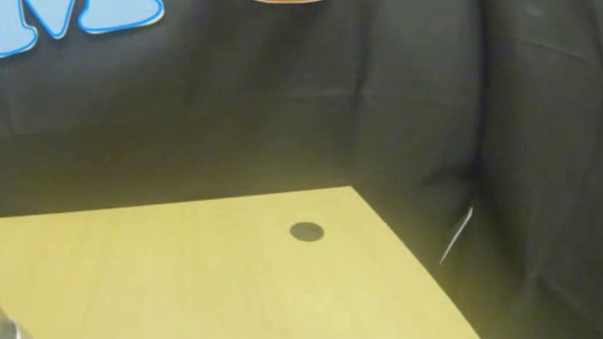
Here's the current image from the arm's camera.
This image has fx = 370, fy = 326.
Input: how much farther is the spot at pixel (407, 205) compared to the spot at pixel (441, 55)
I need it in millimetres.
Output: 108
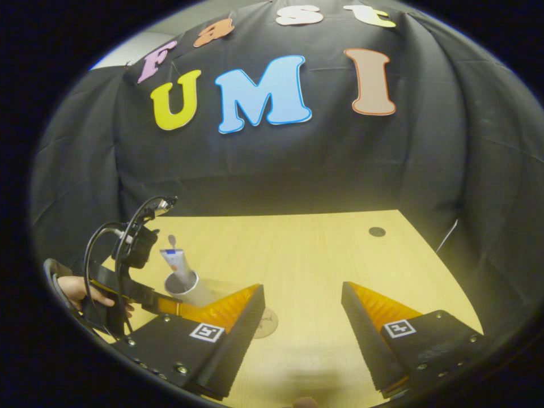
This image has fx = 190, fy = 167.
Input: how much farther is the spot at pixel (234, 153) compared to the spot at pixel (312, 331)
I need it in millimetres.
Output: 424
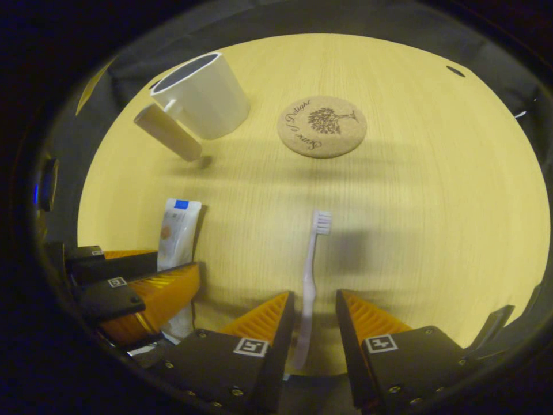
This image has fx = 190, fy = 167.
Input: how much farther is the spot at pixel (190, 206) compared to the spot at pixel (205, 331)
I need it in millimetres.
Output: 75
